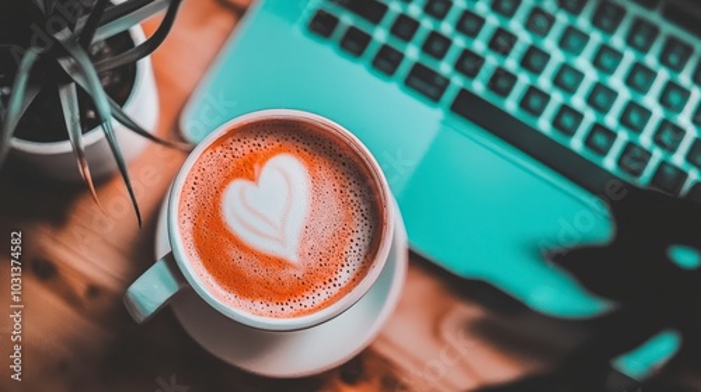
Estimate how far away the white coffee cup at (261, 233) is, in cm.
53.5
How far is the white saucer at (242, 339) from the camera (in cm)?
58.8
